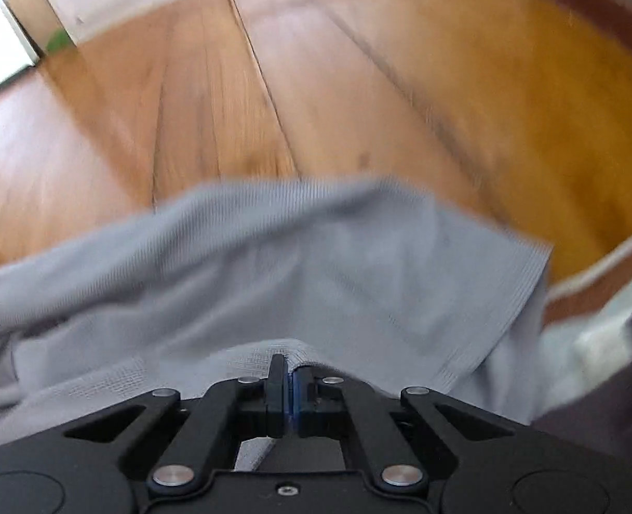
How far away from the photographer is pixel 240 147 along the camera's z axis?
41.1cm

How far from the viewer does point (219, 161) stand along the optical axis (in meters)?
0.40

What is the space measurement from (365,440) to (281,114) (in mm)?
425

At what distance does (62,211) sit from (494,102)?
0.54 m

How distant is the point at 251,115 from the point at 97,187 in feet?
0.68

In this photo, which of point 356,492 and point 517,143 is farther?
point 517,143

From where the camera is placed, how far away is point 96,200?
0.41 m

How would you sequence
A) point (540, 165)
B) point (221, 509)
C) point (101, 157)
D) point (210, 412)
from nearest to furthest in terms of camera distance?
1. point (221, 509)
2. point (210, 412)
3. point (540, 165)
4. point (101, 157)

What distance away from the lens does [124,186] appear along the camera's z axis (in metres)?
0.41

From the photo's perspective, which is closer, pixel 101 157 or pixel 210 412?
pixel 210 412

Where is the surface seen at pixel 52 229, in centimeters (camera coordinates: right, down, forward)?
(-31.9, -3.7, 39.9)

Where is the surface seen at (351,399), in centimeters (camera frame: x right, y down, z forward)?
(0.9, 3.3, 8.8)

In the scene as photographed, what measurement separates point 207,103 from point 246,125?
0.316 ft

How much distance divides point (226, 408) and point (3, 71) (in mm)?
1389

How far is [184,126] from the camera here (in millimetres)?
460

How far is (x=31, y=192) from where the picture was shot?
46.8cm

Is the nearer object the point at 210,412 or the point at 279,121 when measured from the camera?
the point at 210,412

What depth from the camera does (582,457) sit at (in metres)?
0.05

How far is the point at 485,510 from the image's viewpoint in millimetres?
45

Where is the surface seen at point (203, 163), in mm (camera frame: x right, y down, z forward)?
(-120, -102, 406)

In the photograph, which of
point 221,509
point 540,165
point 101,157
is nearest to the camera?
point 221,509

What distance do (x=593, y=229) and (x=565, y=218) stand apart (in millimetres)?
31

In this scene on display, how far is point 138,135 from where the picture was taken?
1.551ft
